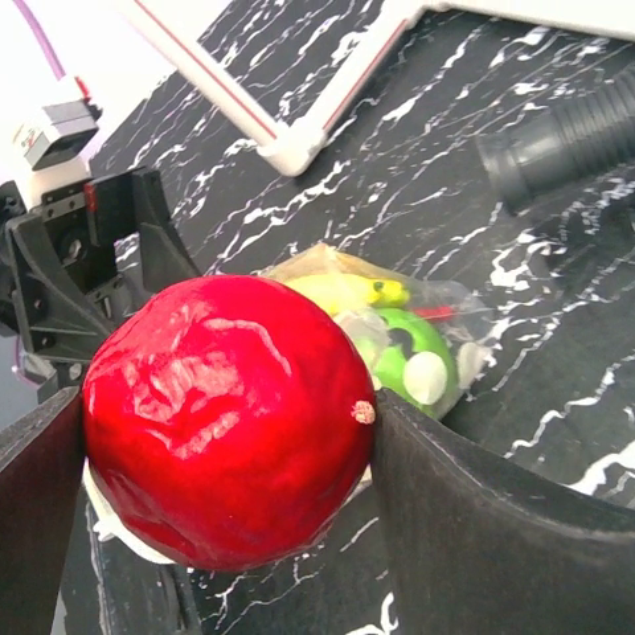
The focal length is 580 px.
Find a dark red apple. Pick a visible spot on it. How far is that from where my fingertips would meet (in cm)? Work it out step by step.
Where the fingertips would meet: pixel (229, 397), depth ~ 14.9 cm
Dark red apple: pixel (229, 397), depth ~ 11.7 cm
Ahead = object depth - fingertip depth = 11.7 - 14.9 = -3.2 cm
Right of the fingertips ~ 0.0 cm
Down from the fingertips ~ -0.4 cm
Total distance = sqrt(ahead**2 + right**2 + down**2) = sqrt((-3.2)**2 + 0.0**2 + (-0.4)**2) = 3.2 cm
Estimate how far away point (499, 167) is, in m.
0.317
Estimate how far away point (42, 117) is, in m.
0.353
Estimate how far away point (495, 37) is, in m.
0.449
